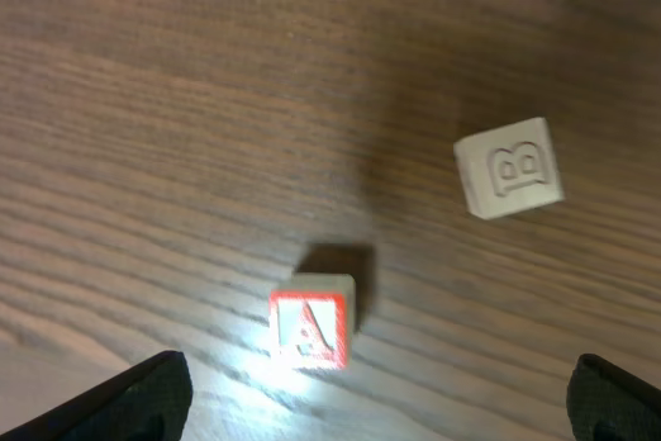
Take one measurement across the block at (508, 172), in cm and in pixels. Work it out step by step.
Physical span ≈ 3.0 cm
Opposite edges: (498, 128), (518, 211)
Apparent span = √((518 − 498)² + (211 − 128)²) = 85 px
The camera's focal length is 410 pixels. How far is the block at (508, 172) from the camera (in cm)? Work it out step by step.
Distance from the camera = focal length × physical span / apparent span = 410 × 3.0 / 85 = 14.5 cm
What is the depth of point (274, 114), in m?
0.180
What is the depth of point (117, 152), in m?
0.186
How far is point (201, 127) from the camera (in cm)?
18.2
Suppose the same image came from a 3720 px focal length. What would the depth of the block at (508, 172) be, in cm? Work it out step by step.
Distance from the camera = focal length × physical span / apparent span = 3720 × 3.0 / 85 = 131.3 cm
